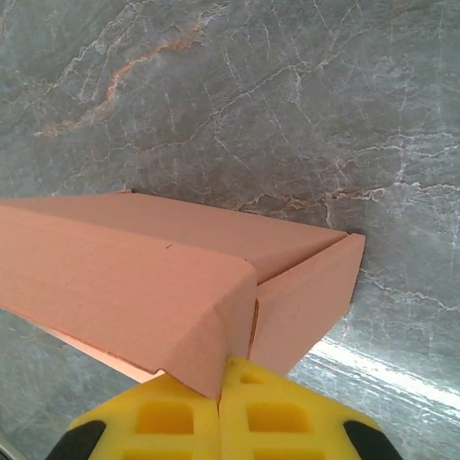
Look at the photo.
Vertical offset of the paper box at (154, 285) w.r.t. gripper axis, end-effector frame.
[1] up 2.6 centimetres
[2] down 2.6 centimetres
[1] up 2.6 centimetres
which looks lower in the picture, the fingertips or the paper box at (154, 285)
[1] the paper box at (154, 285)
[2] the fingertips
[2] the fingertips
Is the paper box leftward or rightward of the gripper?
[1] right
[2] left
[2] left
